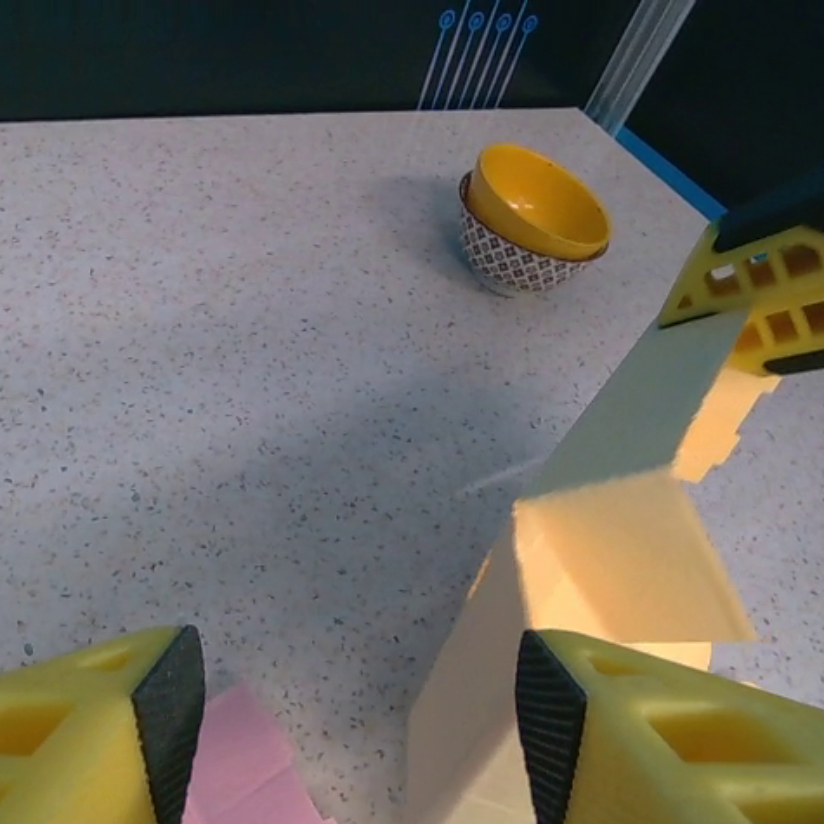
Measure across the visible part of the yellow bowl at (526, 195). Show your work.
Physical size ≈ 11.2 cm
Edge pixels: (473, 171), (608, 239)
Size in the image = √((608 − 473)² + (239 − 171)²) = 151 px
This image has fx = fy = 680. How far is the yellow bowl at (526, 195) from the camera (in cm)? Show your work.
Distance = focal length × physical size / size in the image = 680 × 11.2 / 151 = 50.4 cm
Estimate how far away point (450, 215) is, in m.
0.580
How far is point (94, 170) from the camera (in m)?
0.496
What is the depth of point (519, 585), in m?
0.157
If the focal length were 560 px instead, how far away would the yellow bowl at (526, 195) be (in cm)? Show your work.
Distance = focal length × physical size / size in the image = 560 × 11.2 / 151 = 41.5 cm
